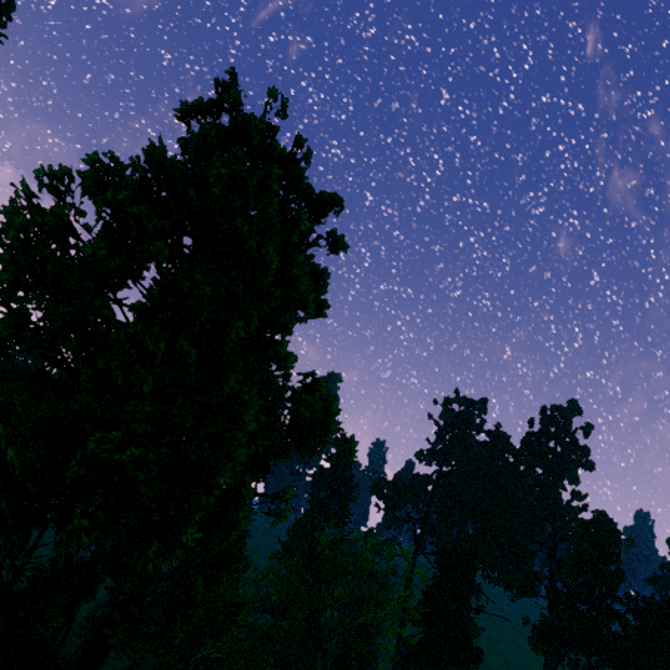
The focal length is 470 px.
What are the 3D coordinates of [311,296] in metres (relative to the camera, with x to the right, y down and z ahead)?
(-0.68, -1.24, 16.13)

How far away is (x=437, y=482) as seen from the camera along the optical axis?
77324mm

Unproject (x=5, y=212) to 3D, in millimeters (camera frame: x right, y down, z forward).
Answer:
(-8979, -3324, 14108)

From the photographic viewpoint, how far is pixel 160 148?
41.8 ft

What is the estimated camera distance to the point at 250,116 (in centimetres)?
1680

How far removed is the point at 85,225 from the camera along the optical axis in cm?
1587

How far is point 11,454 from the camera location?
7664 millimetres

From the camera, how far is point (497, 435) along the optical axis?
76.6 m

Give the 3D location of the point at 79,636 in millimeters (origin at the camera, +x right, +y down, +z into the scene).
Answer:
(-33731, 40563, 64320)

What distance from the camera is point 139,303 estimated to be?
2112 cm

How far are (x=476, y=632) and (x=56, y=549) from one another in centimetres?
7734

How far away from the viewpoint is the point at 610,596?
5510 centimetres

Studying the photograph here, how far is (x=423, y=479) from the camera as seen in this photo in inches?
3031
